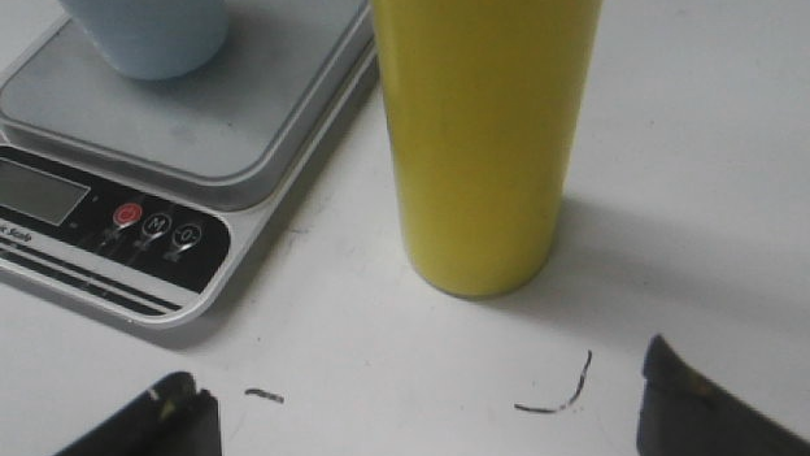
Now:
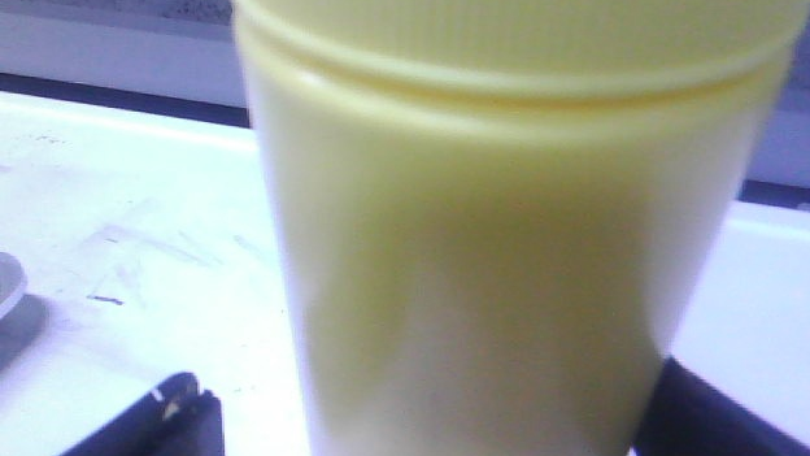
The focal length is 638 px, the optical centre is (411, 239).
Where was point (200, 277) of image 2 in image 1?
hidden
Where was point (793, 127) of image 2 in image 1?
out of view
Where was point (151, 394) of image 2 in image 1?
on the gripper
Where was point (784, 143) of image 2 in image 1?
out of view
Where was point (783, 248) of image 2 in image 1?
out of view
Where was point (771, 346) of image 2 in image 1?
out of view
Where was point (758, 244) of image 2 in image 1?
out of view
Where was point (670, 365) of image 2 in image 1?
on the gripper
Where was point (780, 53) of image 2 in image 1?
out of view
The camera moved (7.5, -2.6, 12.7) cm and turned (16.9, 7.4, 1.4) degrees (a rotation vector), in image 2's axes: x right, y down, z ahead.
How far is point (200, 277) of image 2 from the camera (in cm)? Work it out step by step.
In image 1: hidden, so can't triangulate
Estimated depth: about 25.5 cm
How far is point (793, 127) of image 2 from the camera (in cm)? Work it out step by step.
In image 1: out of view, so can't triangulate
Estimated depth: about 27.4 cm
